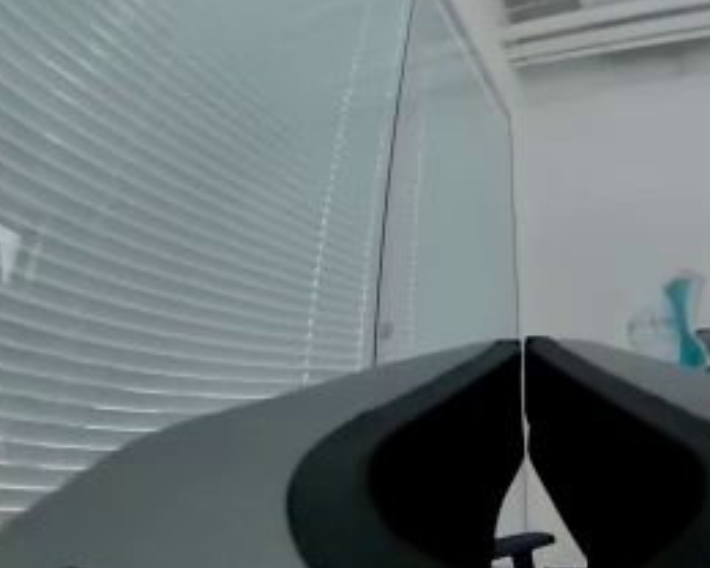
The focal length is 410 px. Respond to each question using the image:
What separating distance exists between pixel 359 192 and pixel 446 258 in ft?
1.438

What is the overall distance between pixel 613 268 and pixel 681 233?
1.281ft

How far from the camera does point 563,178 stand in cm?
192.3

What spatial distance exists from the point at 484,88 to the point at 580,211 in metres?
0.814

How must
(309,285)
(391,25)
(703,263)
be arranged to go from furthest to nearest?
(703,263), (391,25), (309,285)

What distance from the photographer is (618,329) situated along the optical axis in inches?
65.07

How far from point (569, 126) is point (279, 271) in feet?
6.481

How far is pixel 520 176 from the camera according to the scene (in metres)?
1.996

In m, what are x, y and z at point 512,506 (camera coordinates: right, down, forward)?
(0.548, 0.927, 1.587)

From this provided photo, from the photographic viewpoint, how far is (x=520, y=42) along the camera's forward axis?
6.014 feet

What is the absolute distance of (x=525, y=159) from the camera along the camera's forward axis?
6.613 feet

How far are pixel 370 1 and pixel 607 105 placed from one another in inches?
67.71

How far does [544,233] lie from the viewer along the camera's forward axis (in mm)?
1921

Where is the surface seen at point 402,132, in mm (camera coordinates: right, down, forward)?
(109, -391, 1038)

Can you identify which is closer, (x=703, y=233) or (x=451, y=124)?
(x=451, y=124)

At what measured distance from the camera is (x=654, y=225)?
1.616 metres

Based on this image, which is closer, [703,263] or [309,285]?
[309,285]

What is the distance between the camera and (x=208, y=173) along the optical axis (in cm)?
61.0

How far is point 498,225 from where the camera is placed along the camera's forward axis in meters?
1.657

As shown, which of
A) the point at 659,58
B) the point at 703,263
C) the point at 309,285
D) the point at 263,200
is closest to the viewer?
the point at 263,200

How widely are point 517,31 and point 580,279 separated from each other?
4.498 ft

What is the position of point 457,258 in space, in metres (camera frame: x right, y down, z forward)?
(0.313, -0.074, 1.287)

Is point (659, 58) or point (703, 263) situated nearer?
point (703, 263)
